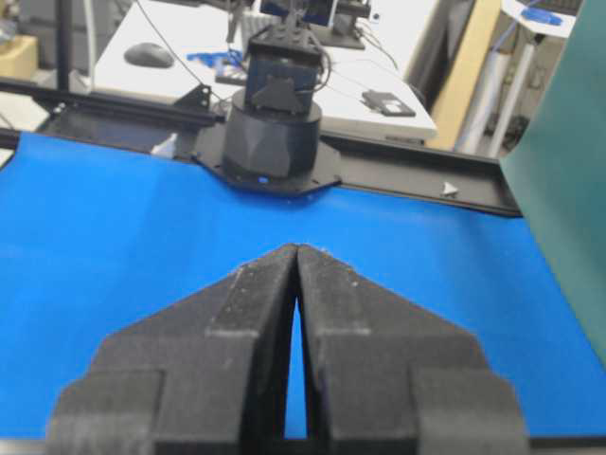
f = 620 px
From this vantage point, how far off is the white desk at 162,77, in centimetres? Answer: Roughly 103.1 centimetres.
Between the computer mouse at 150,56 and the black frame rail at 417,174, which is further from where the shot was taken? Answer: The computer mouse, it's more distant.
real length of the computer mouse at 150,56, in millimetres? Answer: Maybe 80 millimetres.
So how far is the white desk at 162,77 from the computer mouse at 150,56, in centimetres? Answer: Just about 6.3 centimetres.
